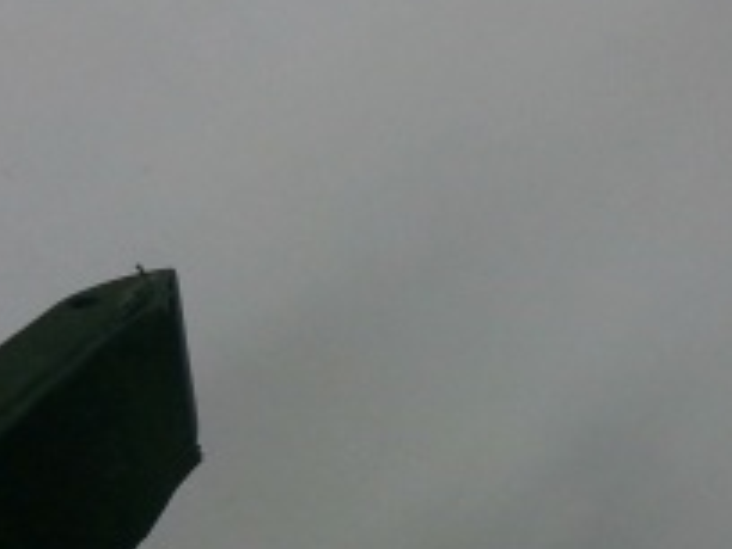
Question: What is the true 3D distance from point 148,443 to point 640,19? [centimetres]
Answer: approximately 25.4 cm

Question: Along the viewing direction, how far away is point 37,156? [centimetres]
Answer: approximately 27.1 cm

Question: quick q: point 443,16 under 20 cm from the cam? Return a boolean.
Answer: false

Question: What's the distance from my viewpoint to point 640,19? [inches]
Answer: approximately 10.9 in

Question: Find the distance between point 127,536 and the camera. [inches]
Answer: approximately 3.2 in

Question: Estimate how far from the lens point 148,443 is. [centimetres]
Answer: approximately 8.5 cm

